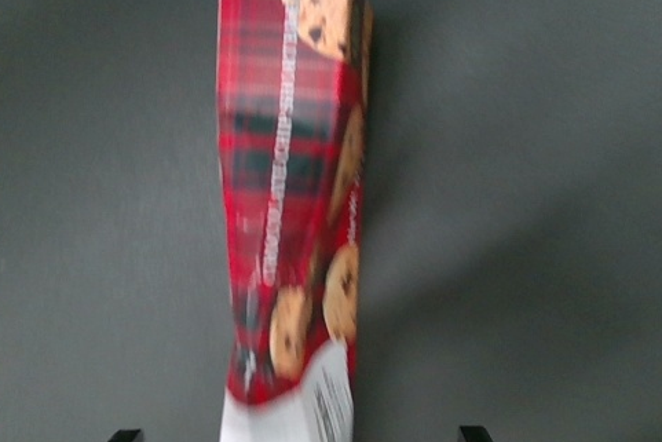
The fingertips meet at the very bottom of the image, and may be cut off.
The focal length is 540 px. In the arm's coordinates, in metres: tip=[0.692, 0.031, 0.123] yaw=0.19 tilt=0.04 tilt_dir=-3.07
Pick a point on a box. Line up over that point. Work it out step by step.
Box: pixel (293, 197)
Where the gripper would land: (301, 411)
Gap right in the image ≈ -0.001 m
Gap up in the image ≈ 0.070 m
Image right, in the arm's axes = (cos(yaw), sin(yaw)) = (cos(0.19), sin(0.19)) = (0.982, 0.189)
Image up, in the arm's axes = (-sin(yaw), cos(yaw)) = (-0.189, 0.982)
Move = gap right · image right + gap up · image up = -0.001 · (0.982, 0.189) + 0.070 · (-0.189, 0.982) = (-0.014, 0.069) m
Goal = tip + move = (0.692, 0.031) + (-0.014, 0.069) = (0.678, 0.100) m
Length of the move = √((-0.014)² + 0.069²) = 0.070 m
Lined up before the move (within 0.02 m)? 0.070 ≥ 0.02, so no
